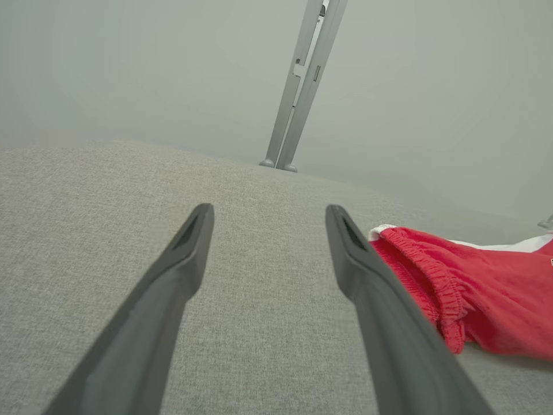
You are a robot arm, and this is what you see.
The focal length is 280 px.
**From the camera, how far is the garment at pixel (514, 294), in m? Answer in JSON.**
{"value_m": 0.270}

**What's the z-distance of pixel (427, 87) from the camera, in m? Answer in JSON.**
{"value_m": 0.696}

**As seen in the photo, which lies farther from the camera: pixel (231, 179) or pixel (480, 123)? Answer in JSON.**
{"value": "pixel (480, 123)"}

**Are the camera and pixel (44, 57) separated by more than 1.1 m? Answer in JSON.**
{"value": false}

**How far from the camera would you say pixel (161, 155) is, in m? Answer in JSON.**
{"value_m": 0.395}

